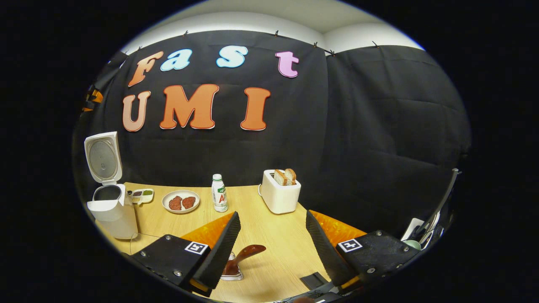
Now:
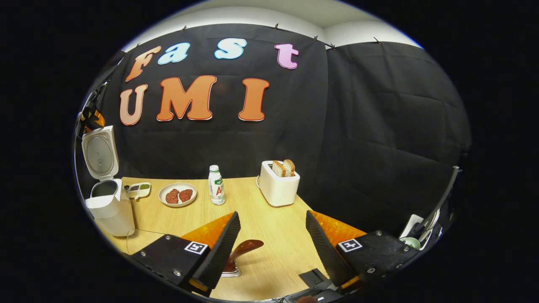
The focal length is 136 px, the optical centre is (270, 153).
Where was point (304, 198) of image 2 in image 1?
[305, 205]
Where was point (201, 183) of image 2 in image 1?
[204, 191]
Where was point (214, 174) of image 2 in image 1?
[217, 182]
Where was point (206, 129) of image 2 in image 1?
[208, 138]
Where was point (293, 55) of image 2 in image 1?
[293, 63]
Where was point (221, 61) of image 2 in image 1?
[223, 69]
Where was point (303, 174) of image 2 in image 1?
[304, 182]
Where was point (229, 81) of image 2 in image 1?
[231, 90]
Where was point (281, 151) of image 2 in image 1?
[282, 160]
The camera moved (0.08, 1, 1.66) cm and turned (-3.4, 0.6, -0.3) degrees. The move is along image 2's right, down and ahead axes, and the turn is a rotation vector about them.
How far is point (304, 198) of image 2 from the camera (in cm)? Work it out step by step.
In image 1: (305, 205)
Lens distortion: too large to triangulate
Estimated depth: about 107.0 cm
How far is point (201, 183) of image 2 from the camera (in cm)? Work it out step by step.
In image 1: (204, 191)
Lens distortion: too large to triangulate
Estimated depth: about 69.1 cm
